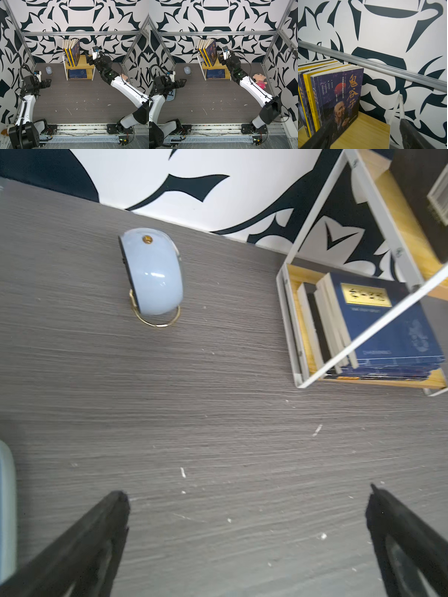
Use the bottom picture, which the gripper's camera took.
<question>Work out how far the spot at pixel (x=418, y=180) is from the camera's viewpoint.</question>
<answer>221 millimeters</answer>
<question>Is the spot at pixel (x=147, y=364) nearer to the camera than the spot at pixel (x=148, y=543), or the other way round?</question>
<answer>the spot at pixel (x=148, y=543)</answer>
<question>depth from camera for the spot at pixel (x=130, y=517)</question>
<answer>249 millimeters</answer>
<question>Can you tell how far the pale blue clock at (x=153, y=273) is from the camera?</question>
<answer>262 millimeters</answer>
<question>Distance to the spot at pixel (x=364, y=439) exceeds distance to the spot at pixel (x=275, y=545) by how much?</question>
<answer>87 millimeters</answer>
